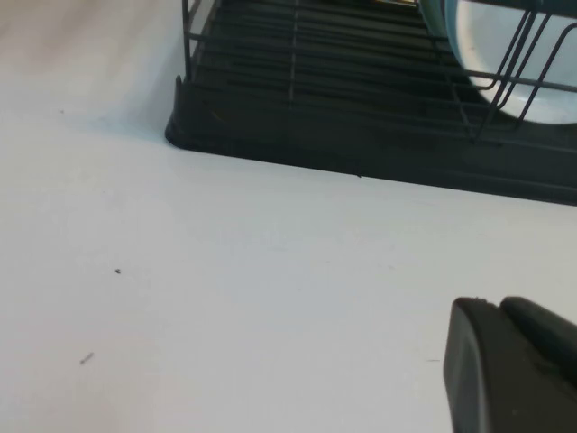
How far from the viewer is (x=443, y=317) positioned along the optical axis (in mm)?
288

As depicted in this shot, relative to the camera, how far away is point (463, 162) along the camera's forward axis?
1.234 ft

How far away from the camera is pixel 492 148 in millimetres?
380

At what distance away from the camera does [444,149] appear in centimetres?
37.7

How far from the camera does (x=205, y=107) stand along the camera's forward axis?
0.372 metres

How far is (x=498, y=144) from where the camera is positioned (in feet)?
1.246

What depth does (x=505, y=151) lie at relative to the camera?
0.380 metres

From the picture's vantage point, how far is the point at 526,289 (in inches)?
12.20
